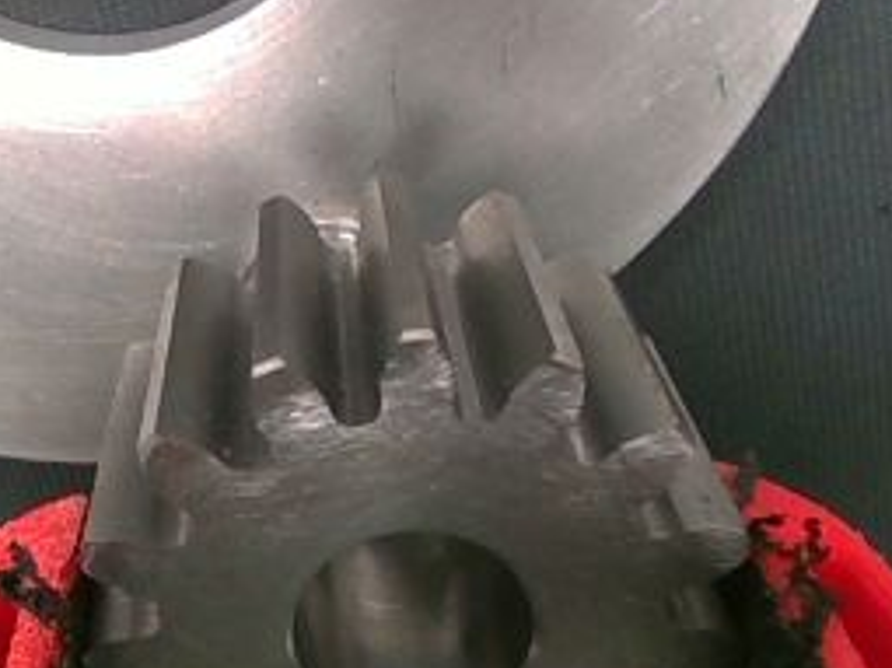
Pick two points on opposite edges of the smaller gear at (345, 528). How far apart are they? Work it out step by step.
Physical size ≈ 3.8 cm
Opposite edges: (92, 528), (743, 528)
Size in pixels = 743 − 92 = 651 px
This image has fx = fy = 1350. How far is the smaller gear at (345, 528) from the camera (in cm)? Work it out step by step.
Depth = focal length × physical size / size in pixels = 1350 × 3.8 / 651 = 7.9 cm
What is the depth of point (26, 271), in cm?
12.9
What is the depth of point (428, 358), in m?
0.075
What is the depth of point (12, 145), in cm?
12.5
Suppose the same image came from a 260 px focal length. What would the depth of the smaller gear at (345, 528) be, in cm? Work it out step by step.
Depth = focal length × physical size / size in pixels = 260 × 3.8 / 651 = 1.5 cm
